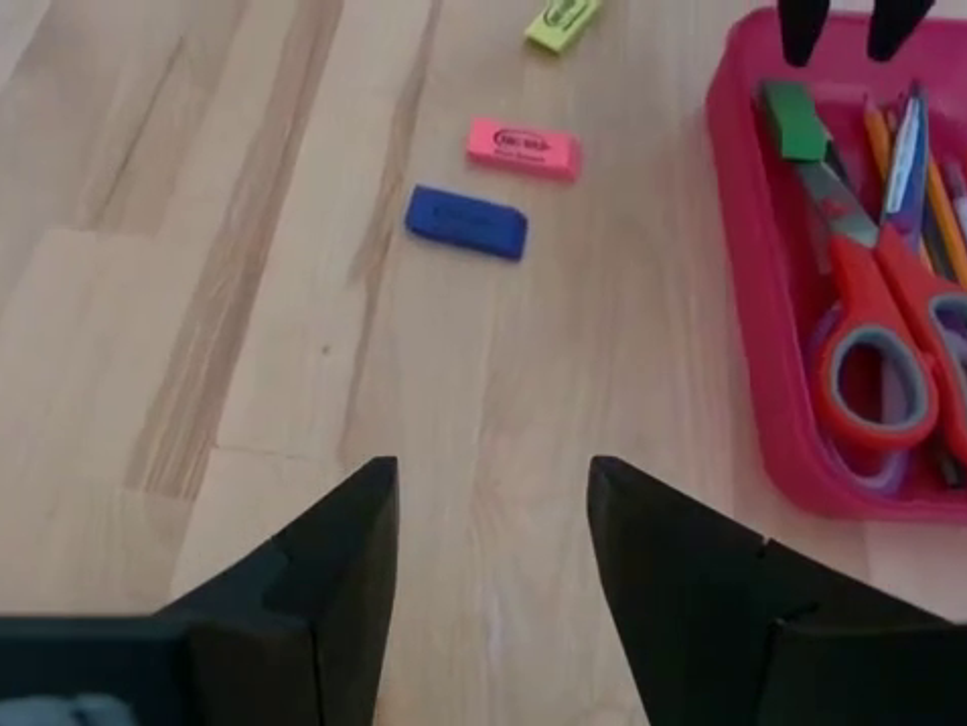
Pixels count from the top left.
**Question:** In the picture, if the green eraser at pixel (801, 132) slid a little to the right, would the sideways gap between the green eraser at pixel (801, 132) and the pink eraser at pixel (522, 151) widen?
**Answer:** Yes

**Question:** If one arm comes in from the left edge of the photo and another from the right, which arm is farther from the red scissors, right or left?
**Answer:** Left

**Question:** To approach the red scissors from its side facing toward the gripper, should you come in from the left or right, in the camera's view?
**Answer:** Left

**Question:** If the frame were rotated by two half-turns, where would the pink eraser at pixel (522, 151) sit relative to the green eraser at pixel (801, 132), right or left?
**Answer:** Left

